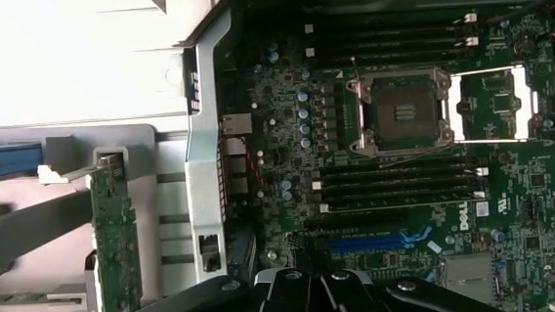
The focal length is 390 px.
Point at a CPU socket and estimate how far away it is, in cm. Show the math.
Position in the image: (401, 105)
Endpoints: (356, 115), (446, 109)
Span in pixels = sqrt((446 - 356)**2 + (115 - 109)**2) = 90 px
True span ~ 8.2 cm
Depth = focal length * true span / span in pixels = 390 * 8.2 / 90 = 35.5 cm
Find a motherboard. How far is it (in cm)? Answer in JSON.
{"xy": [390, 139], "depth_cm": 34.9}
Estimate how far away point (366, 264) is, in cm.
35.3
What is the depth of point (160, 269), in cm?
37.0
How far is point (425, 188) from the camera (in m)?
0.35
